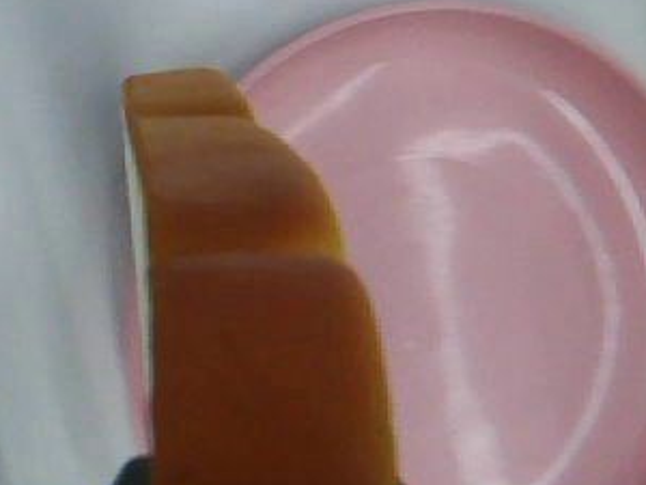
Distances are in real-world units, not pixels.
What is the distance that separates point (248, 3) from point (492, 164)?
98 mm

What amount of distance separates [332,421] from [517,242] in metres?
0.298

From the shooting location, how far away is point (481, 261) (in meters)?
0.364

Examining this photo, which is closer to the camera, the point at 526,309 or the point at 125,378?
the point at 125,378

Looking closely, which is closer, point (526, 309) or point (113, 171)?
point (113, 171)

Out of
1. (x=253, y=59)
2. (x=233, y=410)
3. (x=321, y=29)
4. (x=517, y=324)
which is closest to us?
(x=233, y=410)

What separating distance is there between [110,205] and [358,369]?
25.8 cm

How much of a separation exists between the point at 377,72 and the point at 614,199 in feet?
0.312

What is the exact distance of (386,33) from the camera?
33.3 cm

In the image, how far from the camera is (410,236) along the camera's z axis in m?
0.356

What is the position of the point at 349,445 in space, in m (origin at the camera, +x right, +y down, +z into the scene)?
(0.002, 0.015, 0.078)

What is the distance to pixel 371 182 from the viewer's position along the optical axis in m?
0.351

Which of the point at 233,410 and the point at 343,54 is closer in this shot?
the point at 233,410

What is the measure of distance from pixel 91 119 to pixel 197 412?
262 millimetres

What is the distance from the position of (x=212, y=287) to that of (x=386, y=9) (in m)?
0.253

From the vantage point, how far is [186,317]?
0.266 ft

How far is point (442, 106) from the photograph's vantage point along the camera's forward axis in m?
0.356

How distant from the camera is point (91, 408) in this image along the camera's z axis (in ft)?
1.070

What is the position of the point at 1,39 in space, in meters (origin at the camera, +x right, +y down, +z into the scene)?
(-0.098, -0.061, 0.318)

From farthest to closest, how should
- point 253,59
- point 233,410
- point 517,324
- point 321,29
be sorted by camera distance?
point 517,324 > point 253,59 > point 321,29 > point 233,410

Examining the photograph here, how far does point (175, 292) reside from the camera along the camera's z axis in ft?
0.271

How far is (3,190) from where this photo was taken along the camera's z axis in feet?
1.043

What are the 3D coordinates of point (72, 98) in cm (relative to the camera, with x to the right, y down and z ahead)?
(-7.8, -4.5, 32.5)
